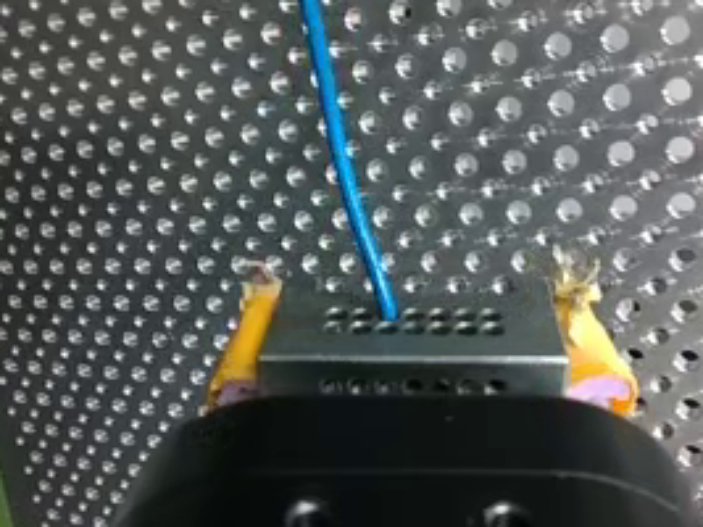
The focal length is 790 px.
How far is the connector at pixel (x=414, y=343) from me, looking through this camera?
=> Roughly 10.8 cm
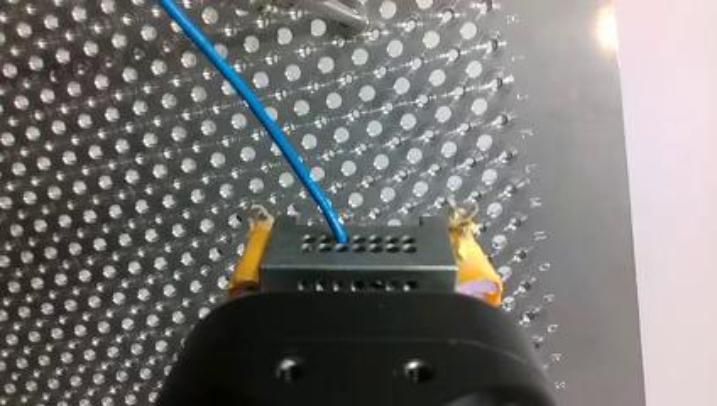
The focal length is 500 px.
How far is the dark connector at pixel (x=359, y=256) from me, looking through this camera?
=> Roughly 11.0 cm
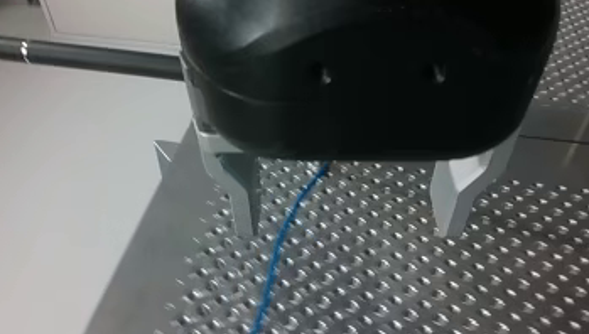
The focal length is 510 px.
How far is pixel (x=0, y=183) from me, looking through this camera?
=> Roughly 144.1 cm
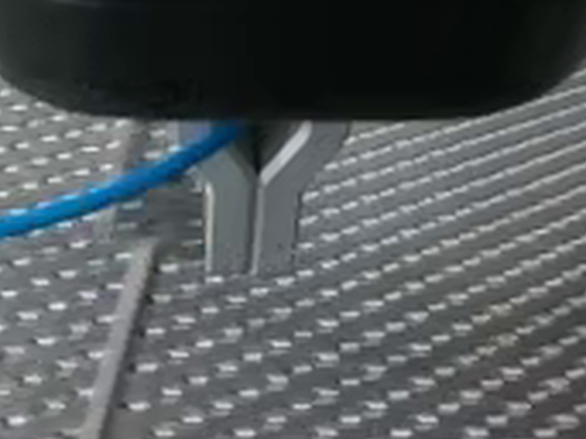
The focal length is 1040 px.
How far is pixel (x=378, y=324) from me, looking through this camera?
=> Roughly 45.3 cm
